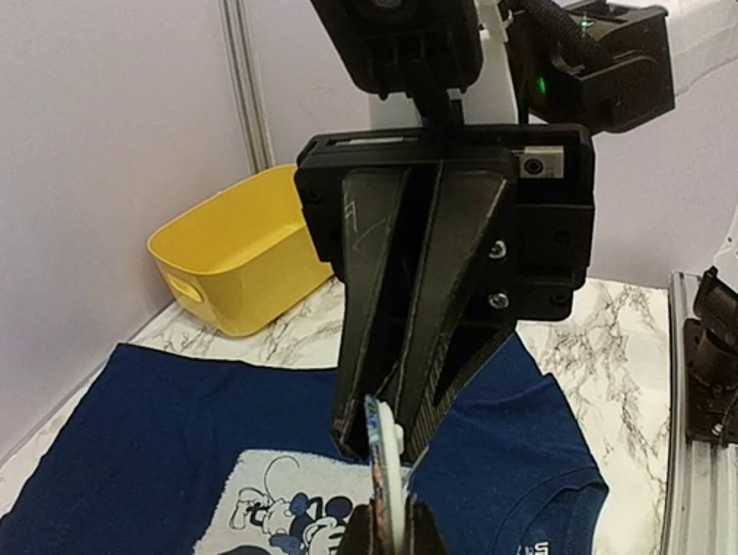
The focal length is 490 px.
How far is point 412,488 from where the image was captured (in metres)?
0.431

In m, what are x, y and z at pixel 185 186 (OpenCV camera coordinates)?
(-0.295, -0.145, 0.748)

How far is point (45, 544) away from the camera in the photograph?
389 millimetres

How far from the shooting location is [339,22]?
0.108 meters

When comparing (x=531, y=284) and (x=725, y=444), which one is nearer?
(x=531, y=284)

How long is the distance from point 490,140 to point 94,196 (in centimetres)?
61.2

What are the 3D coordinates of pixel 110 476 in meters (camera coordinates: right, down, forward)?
(-0.288, 0.220, 0.465)

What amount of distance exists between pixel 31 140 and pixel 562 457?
69.6 cm

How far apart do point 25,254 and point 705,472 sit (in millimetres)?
805

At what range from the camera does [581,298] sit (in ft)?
2.064

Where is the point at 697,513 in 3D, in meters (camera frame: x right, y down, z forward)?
(0.304, 0.222, 0.352)

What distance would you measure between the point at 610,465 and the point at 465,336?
0.370 metres

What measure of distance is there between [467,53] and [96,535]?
52.5 centimetres

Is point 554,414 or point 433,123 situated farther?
point 554,414

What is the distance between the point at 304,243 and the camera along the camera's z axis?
2.154 ft

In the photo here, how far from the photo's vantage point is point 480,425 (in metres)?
0.476

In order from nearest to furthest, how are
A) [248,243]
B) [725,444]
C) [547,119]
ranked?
[547,119] → [725,444] → [248,243]

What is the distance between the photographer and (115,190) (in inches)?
24.71

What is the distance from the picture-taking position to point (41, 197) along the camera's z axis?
0.524m

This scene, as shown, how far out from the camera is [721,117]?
499mm

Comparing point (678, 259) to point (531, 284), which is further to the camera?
point (678, 259)

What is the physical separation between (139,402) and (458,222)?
55.6 centimetres

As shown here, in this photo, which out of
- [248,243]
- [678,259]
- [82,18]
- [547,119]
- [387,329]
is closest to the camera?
[387,329]
